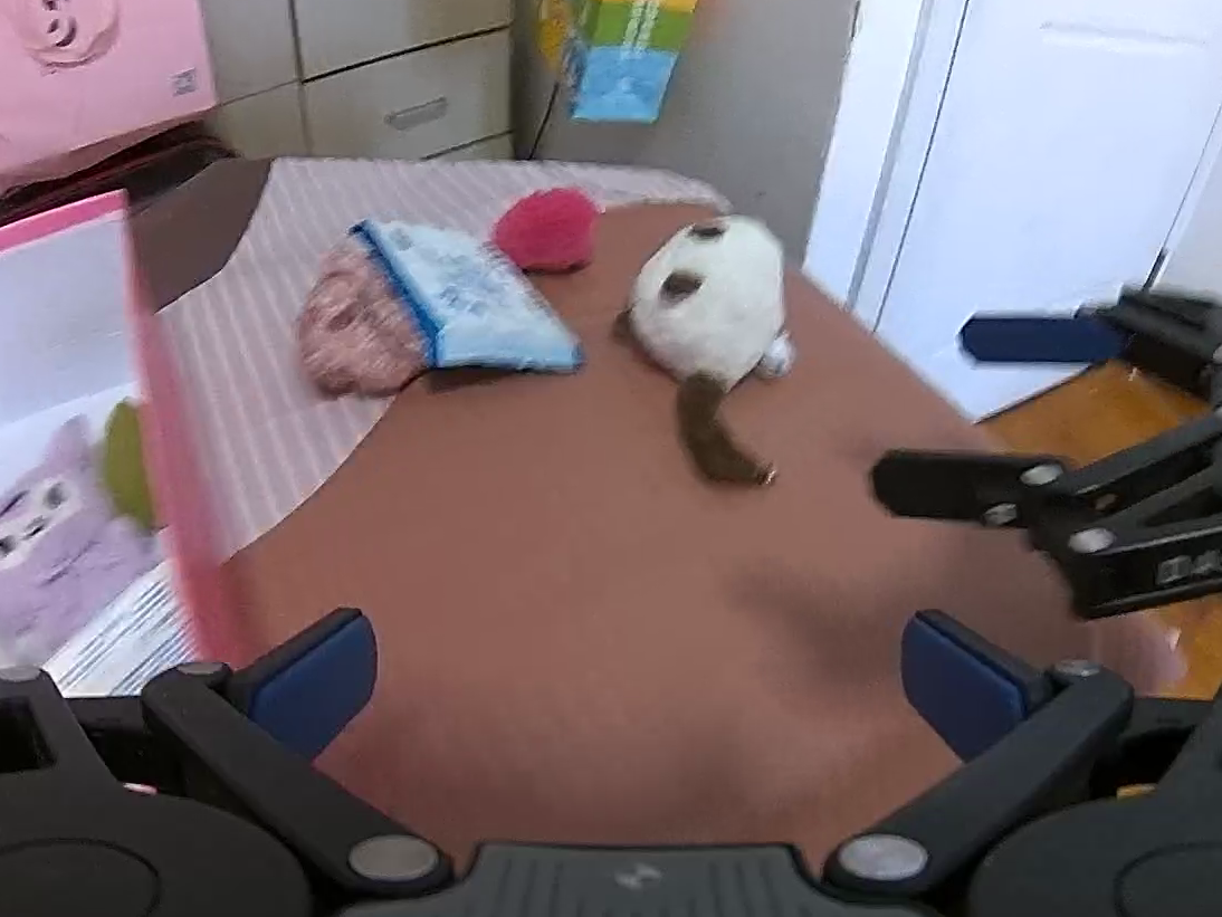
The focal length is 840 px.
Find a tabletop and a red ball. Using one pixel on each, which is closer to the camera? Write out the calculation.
Tabletop: at (579, 582), depth: about 33.3 cm
Red ball: at (545, 233), depth: about 46.0 cm
Compare the depths: 33.3 < 46.0
Answer: tabletop
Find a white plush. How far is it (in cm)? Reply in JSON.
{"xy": [712, 303], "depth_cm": 38.9}
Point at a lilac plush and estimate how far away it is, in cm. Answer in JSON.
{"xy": [31, 543], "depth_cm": 26.5}
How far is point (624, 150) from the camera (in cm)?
108.9
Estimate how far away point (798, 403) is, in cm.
42.2
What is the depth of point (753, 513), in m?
0.367
